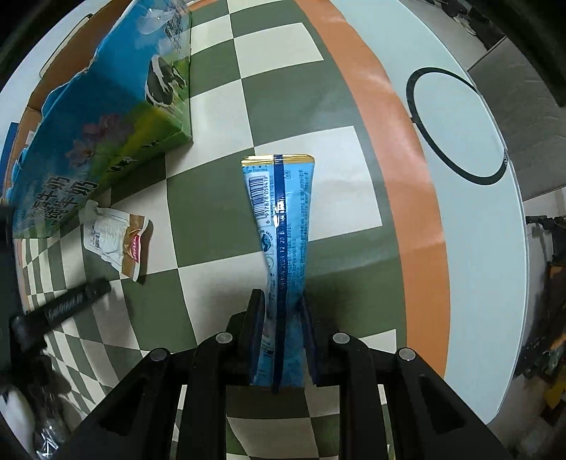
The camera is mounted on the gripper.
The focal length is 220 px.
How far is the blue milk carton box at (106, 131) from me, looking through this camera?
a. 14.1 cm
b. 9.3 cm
b
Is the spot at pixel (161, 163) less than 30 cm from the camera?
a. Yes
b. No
a
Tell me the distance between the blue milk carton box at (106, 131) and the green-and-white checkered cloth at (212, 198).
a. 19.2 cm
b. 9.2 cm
b
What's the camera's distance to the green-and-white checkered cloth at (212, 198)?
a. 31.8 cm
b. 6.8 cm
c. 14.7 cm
c
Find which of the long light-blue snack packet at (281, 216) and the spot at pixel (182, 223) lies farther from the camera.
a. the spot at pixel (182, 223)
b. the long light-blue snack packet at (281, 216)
a
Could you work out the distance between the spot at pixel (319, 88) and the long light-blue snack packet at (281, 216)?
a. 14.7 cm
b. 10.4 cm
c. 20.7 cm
b
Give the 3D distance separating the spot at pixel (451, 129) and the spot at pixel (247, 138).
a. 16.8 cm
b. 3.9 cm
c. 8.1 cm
a
